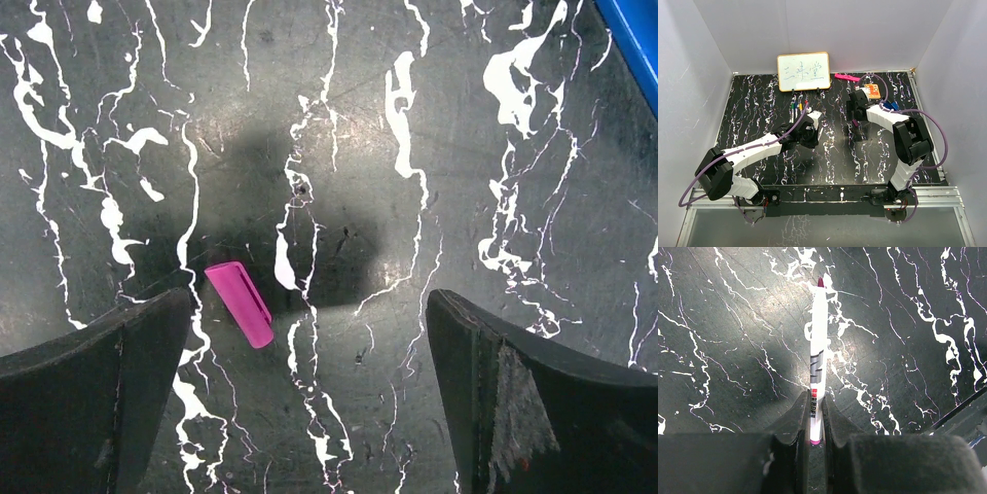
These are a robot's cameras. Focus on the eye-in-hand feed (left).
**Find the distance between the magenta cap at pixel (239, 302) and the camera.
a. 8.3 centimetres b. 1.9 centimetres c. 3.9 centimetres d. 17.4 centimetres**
d. 17.4 centimetres

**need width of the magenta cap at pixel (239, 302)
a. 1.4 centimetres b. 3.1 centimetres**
a. 1.4 centimetres

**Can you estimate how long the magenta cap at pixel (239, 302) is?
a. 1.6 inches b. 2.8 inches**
a. 1.6 inches

